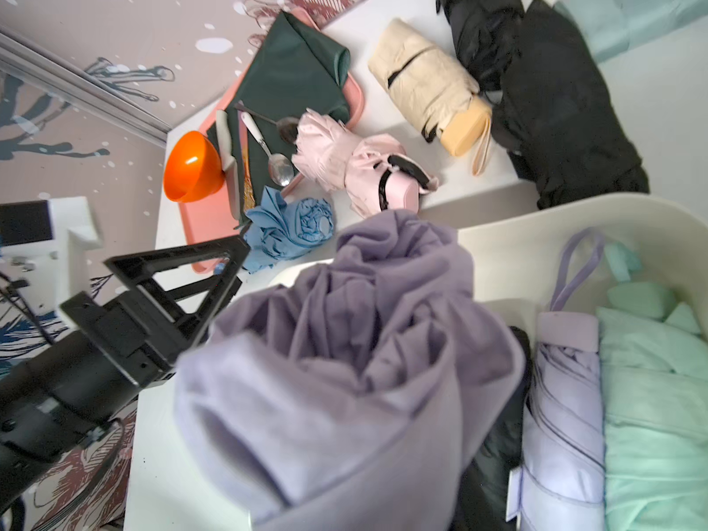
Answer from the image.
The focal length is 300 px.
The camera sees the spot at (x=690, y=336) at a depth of 16.1 centimetres.
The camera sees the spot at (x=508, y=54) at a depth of 25.6 centimetres.
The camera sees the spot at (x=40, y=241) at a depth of 20.8 centimetres.
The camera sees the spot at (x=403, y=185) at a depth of 28.5 centimetres.
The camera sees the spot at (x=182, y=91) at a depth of 64.7 centimetres.
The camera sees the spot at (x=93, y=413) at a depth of 19.0 centimetres.
